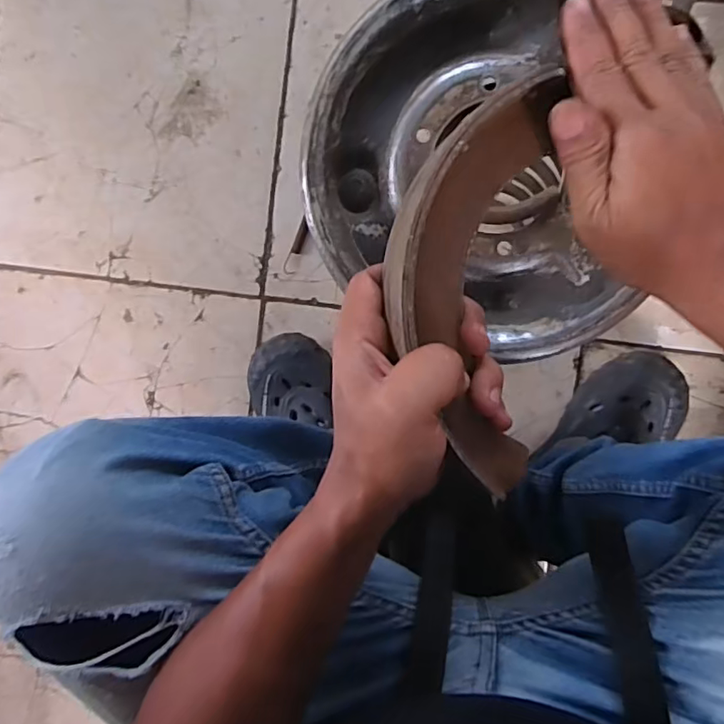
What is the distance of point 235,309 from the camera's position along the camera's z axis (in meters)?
0.725

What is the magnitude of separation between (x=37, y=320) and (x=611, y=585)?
745 millimetres

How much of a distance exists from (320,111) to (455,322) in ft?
0.667

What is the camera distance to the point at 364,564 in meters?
0.302

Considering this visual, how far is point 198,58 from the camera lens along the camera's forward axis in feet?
2.332

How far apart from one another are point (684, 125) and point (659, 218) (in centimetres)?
4.2

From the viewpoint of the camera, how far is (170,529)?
32.1 centimetres

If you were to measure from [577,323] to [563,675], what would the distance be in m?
0.232

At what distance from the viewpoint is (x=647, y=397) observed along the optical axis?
2.045 ft

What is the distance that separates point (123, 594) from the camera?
0.309m

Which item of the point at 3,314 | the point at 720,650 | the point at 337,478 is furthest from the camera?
the point at 3,314

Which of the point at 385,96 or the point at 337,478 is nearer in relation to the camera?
the point at 337,478

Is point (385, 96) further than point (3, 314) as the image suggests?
No

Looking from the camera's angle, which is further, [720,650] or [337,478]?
[720,650]

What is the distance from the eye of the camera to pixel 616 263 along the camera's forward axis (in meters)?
0.270

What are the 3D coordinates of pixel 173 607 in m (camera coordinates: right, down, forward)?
(-0.107, 0.139, 0.322)

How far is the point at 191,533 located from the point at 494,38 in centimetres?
39.4

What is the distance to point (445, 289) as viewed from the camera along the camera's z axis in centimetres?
27.8

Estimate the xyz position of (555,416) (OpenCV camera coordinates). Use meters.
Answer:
(0.239, 0.068, 0.694)

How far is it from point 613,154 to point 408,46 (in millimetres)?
207

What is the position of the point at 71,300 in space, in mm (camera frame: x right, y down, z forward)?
(-386, -81, 750)

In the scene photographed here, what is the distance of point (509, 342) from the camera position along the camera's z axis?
15.65 inches

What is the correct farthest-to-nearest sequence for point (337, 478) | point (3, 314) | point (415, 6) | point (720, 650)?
point (3, 314) > point (415, 6) > point (720, 650) > point (337, 478)
